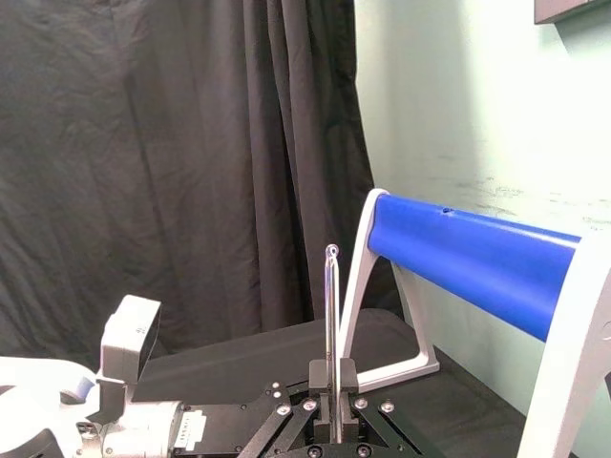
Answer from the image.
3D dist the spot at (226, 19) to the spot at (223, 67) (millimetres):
120
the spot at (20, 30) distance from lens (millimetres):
1040
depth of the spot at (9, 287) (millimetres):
1194
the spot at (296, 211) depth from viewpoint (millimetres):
1007
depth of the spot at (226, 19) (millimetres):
993
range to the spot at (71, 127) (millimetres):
1091
